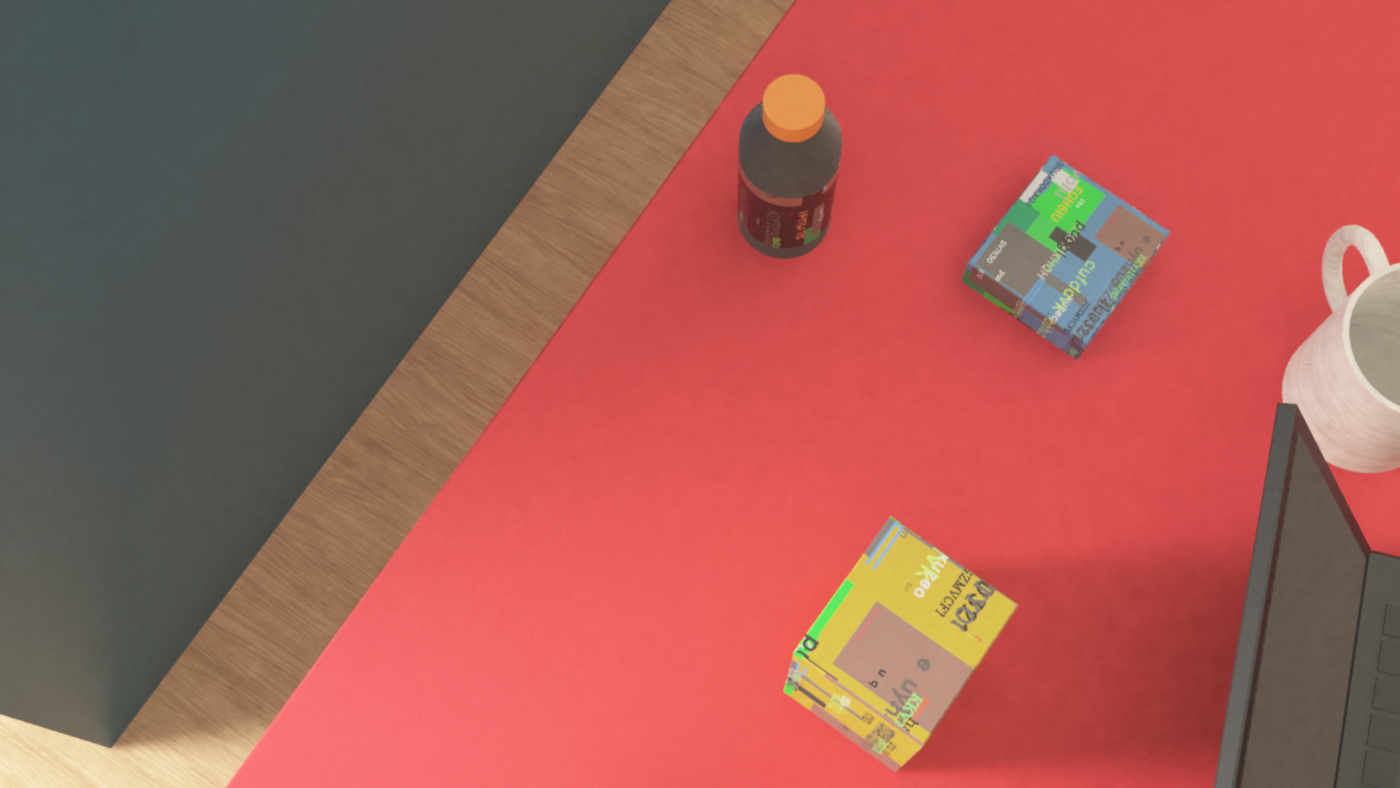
Checking the bottle at pixel <788, 169> against the spot at pixel <458, 117>, the farther from the camera turns out to be the spot at pixel <458, 117>.
Checking the box at pixel <896, 644> against the spot at pixel <596, 406>, the farther from the camera turns out to be the spot at pixel <596, 406>.
Checking the spot at pixel <1383, 196> against the spot at pixel <1345, 330>, the farther from the camera turns out to be the spot at pixel <1383, 196>.
Checking the mug at pixel <1333, 373> against the spot at pixel <968, 49>, the farther from the camera turns out to be the spot at pixel <968, 49>.
The z-distance from the camera to the spot at pixel <1394, 706> is 32 in.
The z-distance from the camera to the spot at pixel <920, 609> is 29 in.
